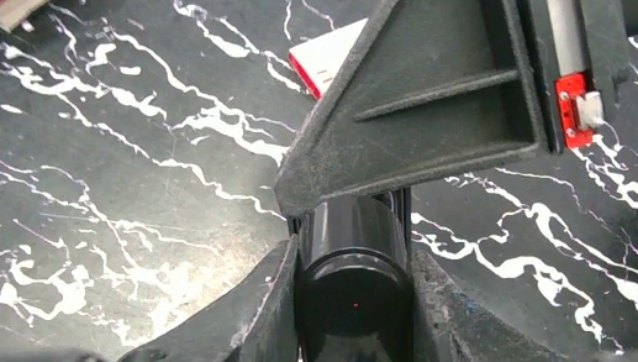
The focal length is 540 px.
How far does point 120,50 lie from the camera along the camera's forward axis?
0.349 metres

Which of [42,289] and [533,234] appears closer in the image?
[42,289]

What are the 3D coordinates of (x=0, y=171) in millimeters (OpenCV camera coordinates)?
(-172, -5, 305)

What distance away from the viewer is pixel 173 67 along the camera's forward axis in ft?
1.149

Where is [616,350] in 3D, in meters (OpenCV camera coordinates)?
(0.190, 0.108, 0.320)

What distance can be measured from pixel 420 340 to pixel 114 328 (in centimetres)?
21.2

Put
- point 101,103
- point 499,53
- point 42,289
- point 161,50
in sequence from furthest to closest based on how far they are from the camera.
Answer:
point 161,50 → point 101,103 → point 42,289 → point 499,53

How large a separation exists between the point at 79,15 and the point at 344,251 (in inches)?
12.13

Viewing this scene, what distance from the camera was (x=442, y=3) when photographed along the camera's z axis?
0.151 m

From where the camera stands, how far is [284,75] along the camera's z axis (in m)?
0.362

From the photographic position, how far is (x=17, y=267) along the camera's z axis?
285 millimetres

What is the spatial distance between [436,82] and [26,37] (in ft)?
0.941

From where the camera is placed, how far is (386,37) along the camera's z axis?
0.506ft

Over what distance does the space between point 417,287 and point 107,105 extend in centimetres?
26.9

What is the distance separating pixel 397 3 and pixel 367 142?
0.041m

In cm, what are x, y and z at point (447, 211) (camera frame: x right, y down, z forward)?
(8.4, 2.0, 34.1)

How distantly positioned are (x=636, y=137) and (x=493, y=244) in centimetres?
16.5

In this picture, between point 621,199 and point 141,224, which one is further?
point 621,199

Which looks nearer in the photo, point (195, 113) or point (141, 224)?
point (141, 224)

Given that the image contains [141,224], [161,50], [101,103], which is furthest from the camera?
[161,50]

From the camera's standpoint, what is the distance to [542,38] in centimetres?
13.5

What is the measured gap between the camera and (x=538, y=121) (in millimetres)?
144

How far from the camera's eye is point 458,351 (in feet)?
0.255
